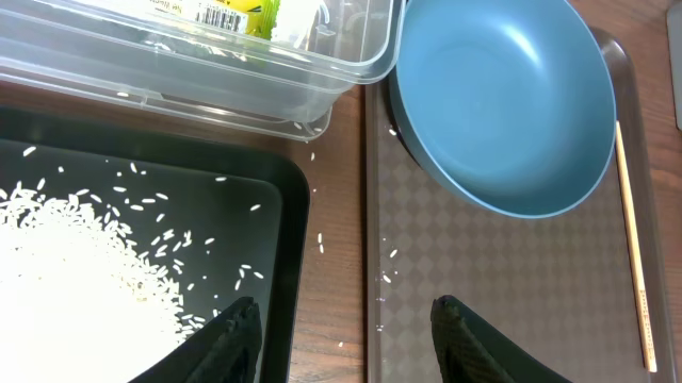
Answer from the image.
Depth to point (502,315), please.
28.1 cm
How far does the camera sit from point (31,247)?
19.1 cm
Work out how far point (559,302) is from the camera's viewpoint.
30.1 cm
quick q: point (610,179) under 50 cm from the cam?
Yes
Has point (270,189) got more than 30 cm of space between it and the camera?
No
